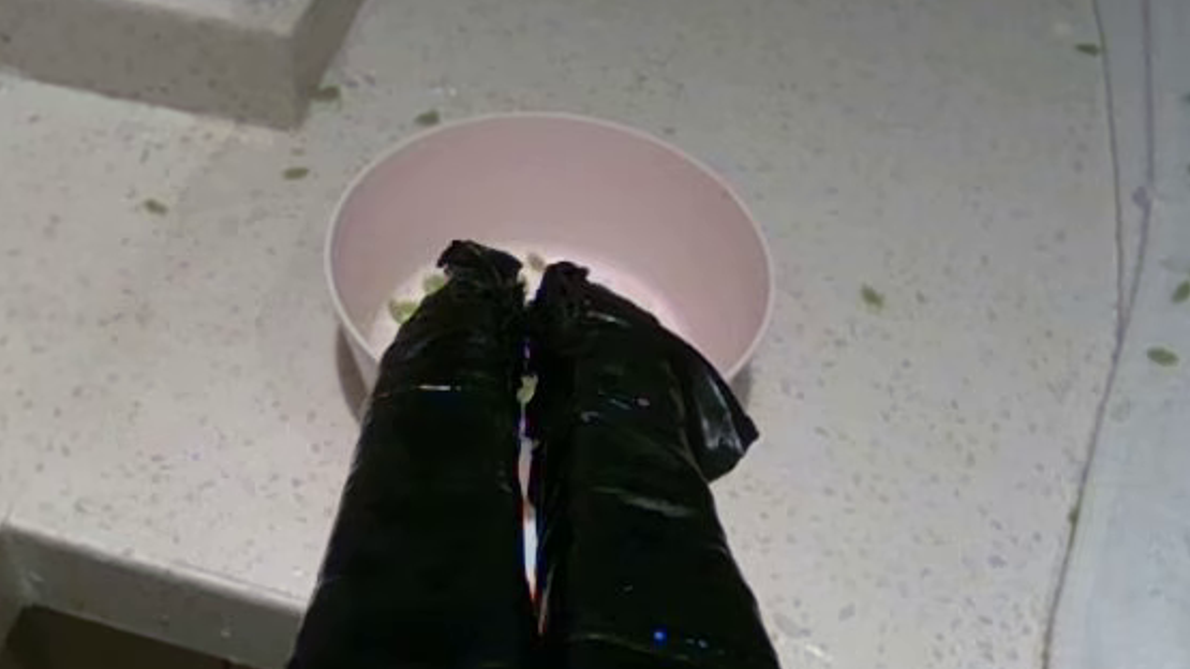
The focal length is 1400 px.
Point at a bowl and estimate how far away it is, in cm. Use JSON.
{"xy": [554, 217], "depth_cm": 42.5}
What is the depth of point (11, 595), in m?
0.378
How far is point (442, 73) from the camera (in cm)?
49.6
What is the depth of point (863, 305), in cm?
43.0
